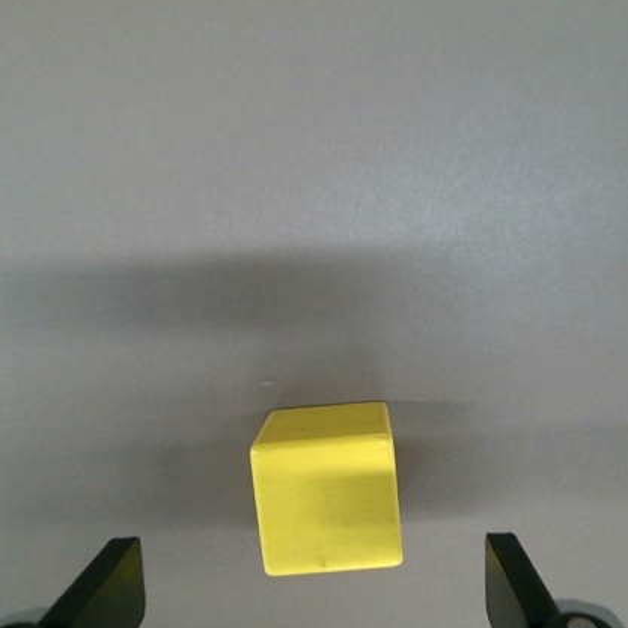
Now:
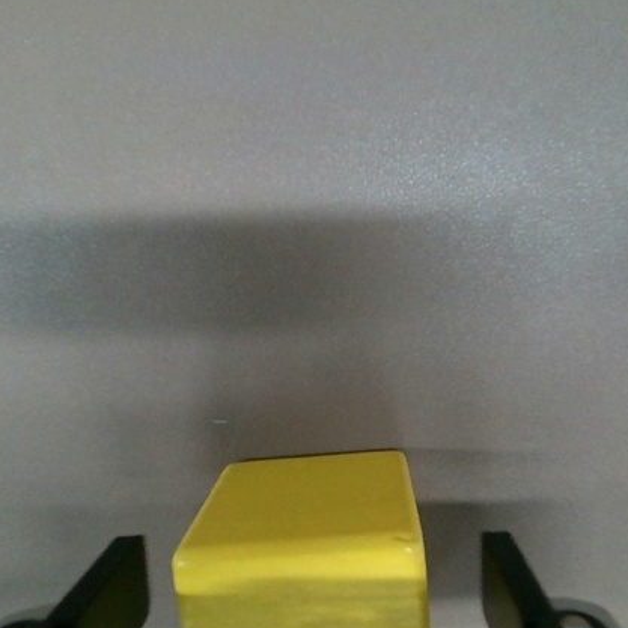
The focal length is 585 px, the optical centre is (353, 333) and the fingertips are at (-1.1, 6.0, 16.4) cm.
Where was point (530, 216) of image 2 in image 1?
[465, 251]
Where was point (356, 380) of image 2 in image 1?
[355, 357]
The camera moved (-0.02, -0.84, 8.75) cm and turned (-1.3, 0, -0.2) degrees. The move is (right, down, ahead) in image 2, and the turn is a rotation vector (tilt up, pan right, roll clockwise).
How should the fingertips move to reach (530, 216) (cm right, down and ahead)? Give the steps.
Match in image 1: (465, 251)
Lens distortion: small
With the camera's turn undone = (465, 251) rotated by (1.3, 0, 0.2) degrees = (466, 238)
Shift in x = 466 − 530 = -64 px
Pixels from centre = 466 − 353 = 113 px
Depth = (focal length × move right − pixels from centre × move ahead) ÷ shift = (585 × (-0.02) − 113 × 8.75) ÷ (-64) = (-11.7 − 988.75) ÷ (-64) = -1000.45 ÷ (-64) = 15.6 cm
Right of the camera = (x − centre x) × depth ÷ focal length = (530 − 353) × 15.6 ÷ 585 = 4.7 cm
Down from the camera = (y − centre y) × depth ÷ focal length = (216 − 333) × 15.6 ÷ 585 = -3.1 cm
From the fingertips = (right, down, depth) − fingertips = (4.7, -3.1, 15.6) − (-1.1, 6.0, 16.4) = (5.8, -9.1, -0.8) cm
Between the fingers? no
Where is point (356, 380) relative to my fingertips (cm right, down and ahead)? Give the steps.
Match in image 1: (355, 357)
Lens distortion: small
With the camera's turn undone = (355, 357) rotated by (1.3, 0, 0.2) degrees = (355, 344)
Shift in y = 344 − 380 = -36 px
Pixels from centre = 344 − 333 = 11 px
Depth = (focal length × move down − pixels from centre × move ahead) ÷ shift = (585 × (-0.84) − 11 × 8.75) ÷ (-36) = (-491.4 − 96.25) ÷ (-36) = -587.65 ÷ (-36) = 16.3 cm
Right of the camera = (x − centre x) × depth ÷ focal length = (356 − 353) × 16.3 ÷ 585 = 0.1 cm
Down from the camera = (y − centre y) × depth ÷ focal length = (380 − 333) × 16.3 ÷ 585 = 1.3 cm
From the fingertips = (right, down, depth) − fingertips = (0.1, 1.3, 16.3) − (-1.1, 6.0, 16.4) = (1.2, -4.7, -0.1) cm
Between the fingers? no
